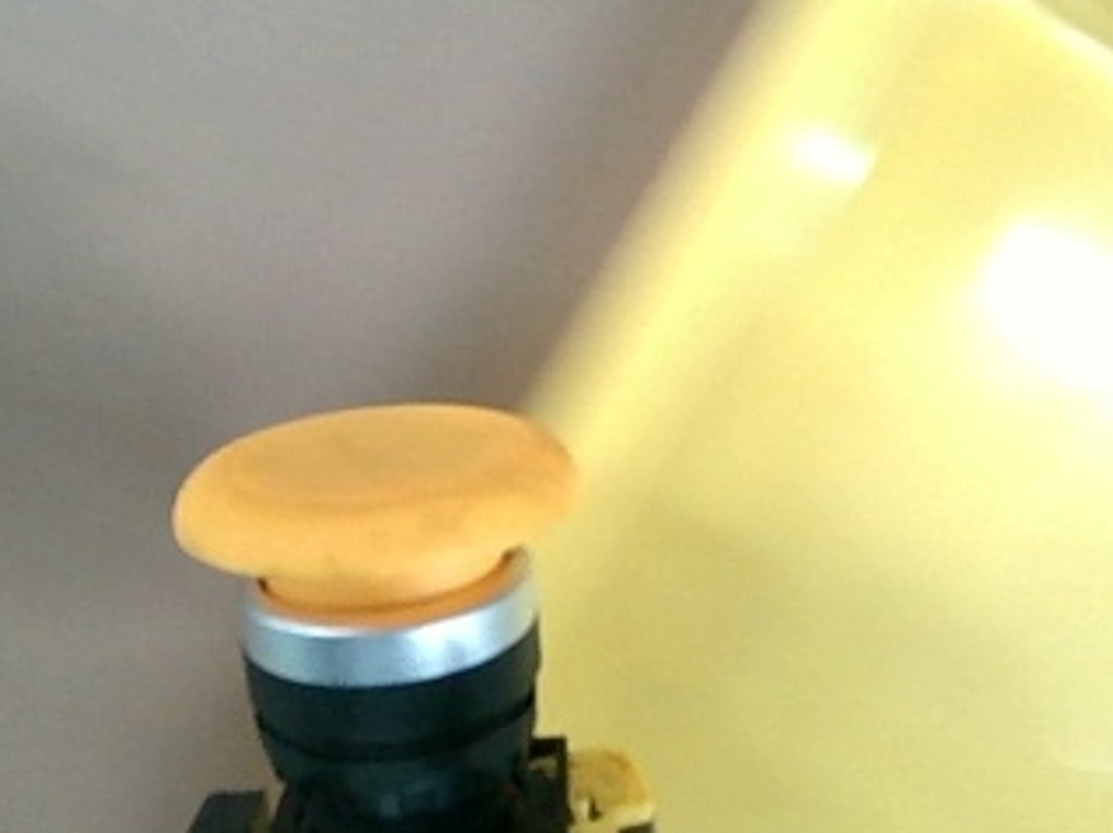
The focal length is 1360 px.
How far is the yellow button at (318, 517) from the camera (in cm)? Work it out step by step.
True span ≈ 4.1 cm
Opposite edges: (176, 538), (574, 481)
Span in the image = √((574 - 176)² + (538 - 481)²) = 402 px
Depth = focal length · true span / span in the image = 1360 · 4.1 / 402 = 13.9 cm
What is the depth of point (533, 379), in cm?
24.2
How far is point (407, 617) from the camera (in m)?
0.129
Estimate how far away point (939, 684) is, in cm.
26.1
